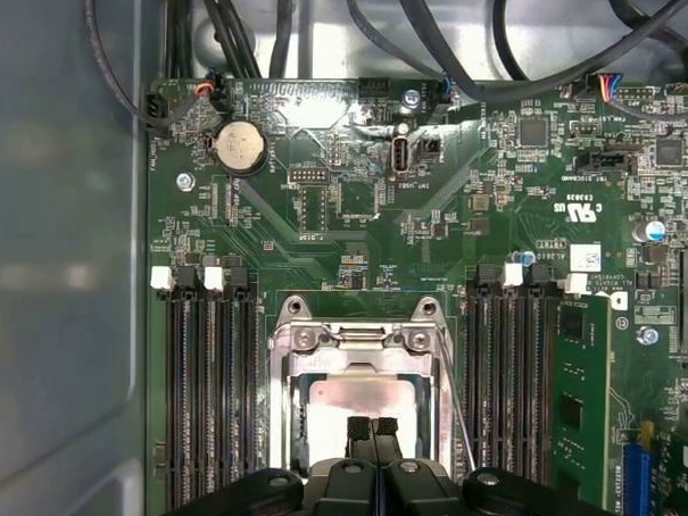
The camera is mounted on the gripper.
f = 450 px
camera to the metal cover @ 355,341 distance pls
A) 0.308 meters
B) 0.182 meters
B
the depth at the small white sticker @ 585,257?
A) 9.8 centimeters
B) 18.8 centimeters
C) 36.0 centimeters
B
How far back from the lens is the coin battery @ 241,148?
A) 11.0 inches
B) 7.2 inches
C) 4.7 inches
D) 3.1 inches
B
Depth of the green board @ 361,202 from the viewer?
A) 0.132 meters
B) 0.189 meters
B
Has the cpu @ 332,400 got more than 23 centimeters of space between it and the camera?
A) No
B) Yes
A
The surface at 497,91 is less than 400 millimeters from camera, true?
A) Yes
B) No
A
